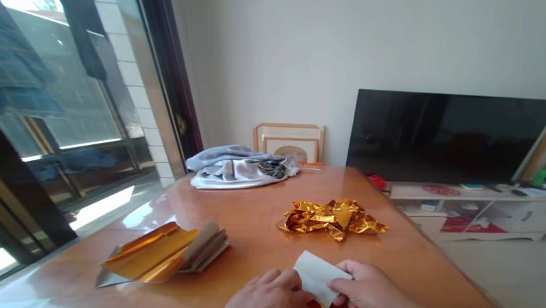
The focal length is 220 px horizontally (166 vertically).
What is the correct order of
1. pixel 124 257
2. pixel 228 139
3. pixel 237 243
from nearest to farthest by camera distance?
pixel 124 257
pixel 237 243
pixel 228 139

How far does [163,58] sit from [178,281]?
1333 millimetres

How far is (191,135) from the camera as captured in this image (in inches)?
58.64

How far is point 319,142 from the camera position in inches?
63.73

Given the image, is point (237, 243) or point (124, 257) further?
point (237, 243)

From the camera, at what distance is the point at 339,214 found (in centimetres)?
48.9

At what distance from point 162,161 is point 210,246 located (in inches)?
53.05

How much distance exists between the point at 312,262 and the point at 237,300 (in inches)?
5.80

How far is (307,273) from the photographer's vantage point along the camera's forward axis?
31.4 centimetres

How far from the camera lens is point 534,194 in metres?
1.273

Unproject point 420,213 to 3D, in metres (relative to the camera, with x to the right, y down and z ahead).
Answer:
(1.049, 0.536, 1.348)

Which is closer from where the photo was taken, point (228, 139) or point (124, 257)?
point (124, 257)

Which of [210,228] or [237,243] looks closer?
[210,228]

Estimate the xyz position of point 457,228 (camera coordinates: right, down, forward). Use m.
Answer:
(1.403, 0.716, 1.348)

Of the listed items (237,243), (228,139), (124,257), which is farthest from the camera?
(228,139)

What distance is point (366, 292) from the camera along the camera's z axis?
0.219 meters

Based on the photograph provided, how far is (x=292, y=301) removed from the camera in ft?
0.716

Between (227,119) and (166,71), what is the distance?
1.641 ft

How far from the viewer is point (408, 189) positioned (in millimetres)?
1400

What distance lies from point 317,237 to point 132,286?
0.364 meters

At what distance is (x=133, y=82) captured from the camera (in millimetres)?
1430

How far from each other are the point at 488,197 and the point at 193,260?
178.7 centimetres

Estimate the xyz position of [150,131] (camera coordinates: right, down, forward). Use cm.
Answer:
(-72.1, -15.4, 156.8)
